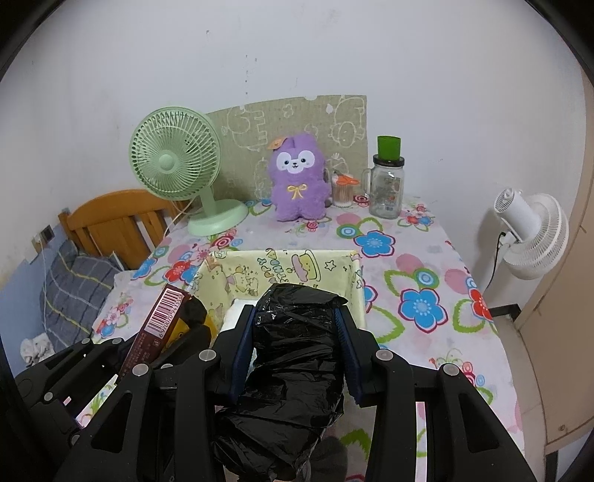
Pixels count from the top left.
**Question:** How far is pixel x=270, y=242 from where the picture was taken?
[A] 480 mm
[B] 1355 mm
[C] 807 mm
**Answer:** A

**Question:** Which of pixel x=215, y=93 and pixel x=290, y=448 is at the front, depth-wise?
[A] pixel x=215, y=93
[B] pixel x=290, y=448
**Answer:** B

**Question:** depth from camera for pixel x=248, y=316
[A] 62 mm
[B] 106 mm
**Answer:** B

